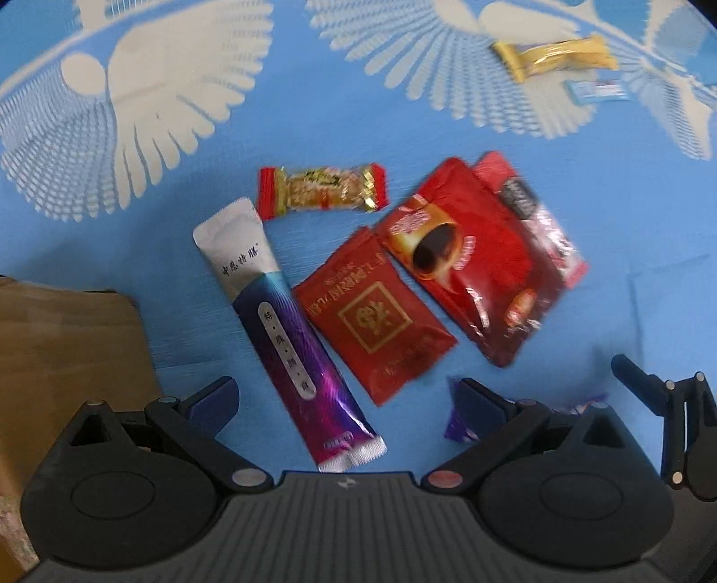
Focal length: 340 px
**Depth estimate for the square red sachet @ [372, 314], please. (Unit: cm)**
17.3cm

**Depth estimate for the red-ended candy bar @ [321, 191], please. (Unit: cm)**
17.4cm

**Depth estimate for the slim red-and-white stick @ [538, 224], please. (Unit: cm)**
18.3cm

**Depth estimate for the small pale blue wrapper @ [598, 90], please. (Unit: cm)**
19.2cm

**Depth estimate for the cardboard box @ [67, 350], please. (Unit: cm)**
10.6cm

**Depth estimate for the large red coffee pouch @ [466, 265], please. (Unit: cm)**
17.7cm

